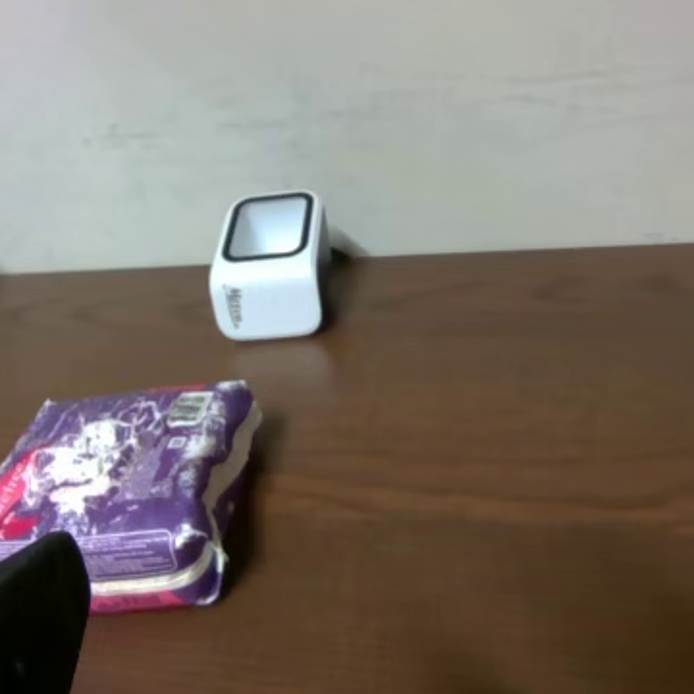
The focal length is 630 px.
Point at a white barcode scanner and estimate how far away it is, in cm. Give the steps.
Pixel: (270, 265)
Opposite edges: (211, 266), (324, 266)
Size in pixels = 324 - 211 = 113 px
Actual size ≈ 9.1 cm
Distance from the camera = focal length * actual size / size in pixels = 630 * 9.1 / 113 = 50.7 cm
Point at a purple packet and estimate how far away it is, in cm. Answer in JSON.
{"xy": [105, 490], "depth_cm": 28.8}
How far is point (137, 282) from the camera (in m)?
0.664
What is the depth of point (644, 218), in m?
0.566
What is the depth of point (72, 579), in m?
0.093
